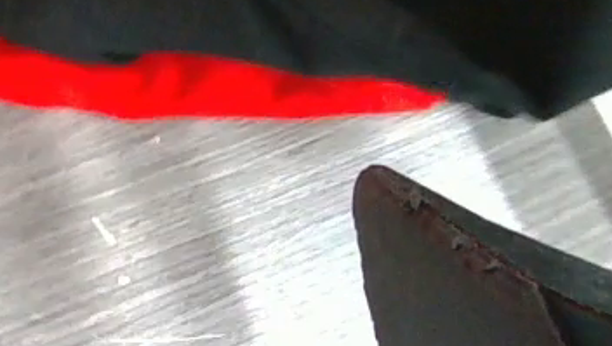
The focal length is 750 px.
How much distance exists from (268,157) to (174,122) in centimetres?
3.5

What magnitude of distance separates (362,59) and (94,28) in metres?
0.08

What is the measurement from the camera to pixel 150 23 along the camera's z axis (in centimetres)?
19.7

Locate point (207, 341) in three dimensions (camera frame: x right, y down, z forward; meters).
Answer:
(-0.033, 0.055, 0.253)

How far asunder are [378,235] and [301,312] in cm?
12.6

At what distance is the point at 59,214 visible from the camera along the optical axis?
247mm

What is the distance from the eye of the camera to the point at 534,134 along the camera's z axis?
28.8 cm

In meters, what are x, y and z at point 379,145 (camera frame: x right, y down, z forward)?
(0.024, -0.010, 0.275)

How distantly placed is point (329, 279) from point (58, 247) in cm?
9.2

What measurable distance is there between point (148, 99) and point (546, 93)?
0.14 m

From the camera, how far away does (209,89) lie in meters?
0.25

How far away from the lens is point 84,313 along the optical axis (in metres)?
0.24

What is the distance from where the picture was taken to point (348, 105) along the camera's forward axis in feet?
0.87

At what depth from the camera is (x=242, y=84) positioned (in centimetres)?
25.3

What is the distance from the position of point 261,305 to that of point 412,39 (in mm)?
125

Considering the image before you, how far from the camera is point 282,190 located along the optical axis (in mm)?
265

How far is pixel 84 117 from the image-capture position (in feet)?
0.83

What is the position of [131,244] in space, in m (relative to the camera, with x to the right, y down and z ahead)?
(-0.059, 0.024, 0.251)
